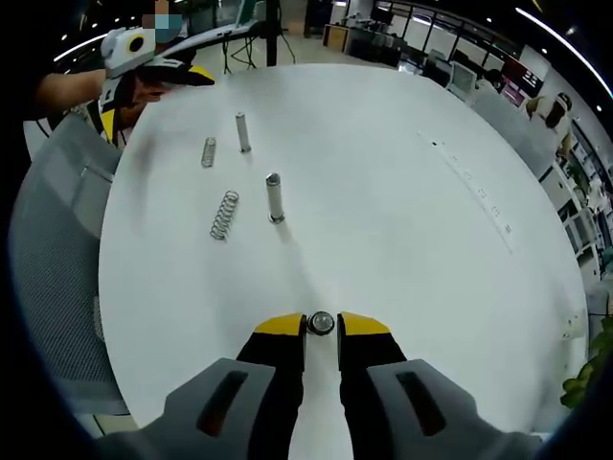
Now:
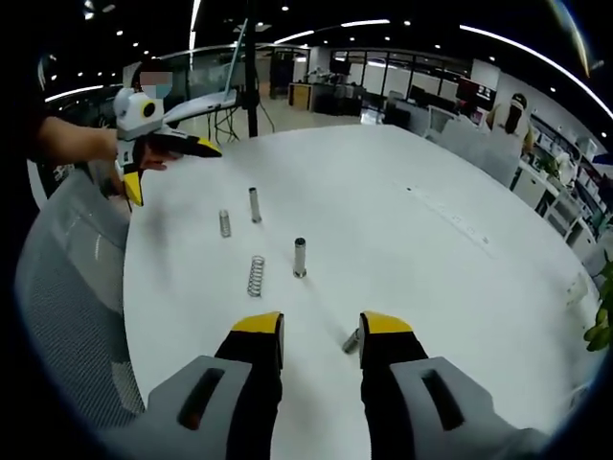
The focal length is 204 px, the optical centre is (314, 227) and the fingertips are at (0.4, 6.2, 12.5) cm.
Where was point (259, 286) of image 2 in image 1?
[226, 227]
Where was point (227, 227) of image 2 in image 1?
[210, 156]
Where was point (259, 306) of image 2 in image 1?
[222, 251]
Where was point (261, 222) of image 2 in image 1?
[249, 153]
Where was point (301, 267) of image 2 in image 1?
[278, 211]
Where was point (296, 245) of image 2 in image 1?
[268, 183]
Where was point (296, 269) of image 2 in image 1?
[272, 213]
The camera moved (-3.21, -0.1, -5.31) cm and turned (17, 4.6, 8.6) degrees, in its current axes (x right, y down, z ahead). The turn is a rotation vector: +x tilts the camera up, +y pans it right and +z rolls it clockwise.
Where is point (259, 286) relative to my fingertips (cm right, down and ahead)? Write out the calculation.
Match in image 1: (226, 227)
Lens distortion: small
Without the rotation = (226, 227) rotated by (-17, -4.6, -8.6) degrees = (206, 307)
Disparity in x = 206 − 259 = -53 px
Pixels from centre = 206 − 314 = -108 px
Depth = (focal length × move right − pixels from centre × move ahead) / disparity = (204 × (-3.21) − (-108) × (-5.31)) / (-53) = (-654.84 − 573.48) / (-53) = -1228.32 / (-53) = 23.2 cm
Right of the camera ≈ -6.6 cm
Down from the camera ≈ 7.1 cm
Offset = (right, down, depth) − fingertips = (-6.6, 7.1, 23.2) − (0.4, 6.2, 12.5) = (-7.0, 0.9, 10.7) cm
Would the fingertips close on that exact spot? no
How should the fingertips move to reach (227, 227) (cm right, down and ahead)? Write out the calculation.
Match in image 1: (210, 156)
Lens distortion: too large to triangulate
Estimated depth ≈ 29.1 cm
Right of the camera ≈ -13.3 cm
Down from the camera ≈ 0.1 cm
Offset = (right, down, depth) − fingertips = (-13.3, 0.1, 29.1) − (0.4, 6.2, 12.5) = (-13.7, -6.1, 16.6) cm
Would the fingertips close on that exact spot? no
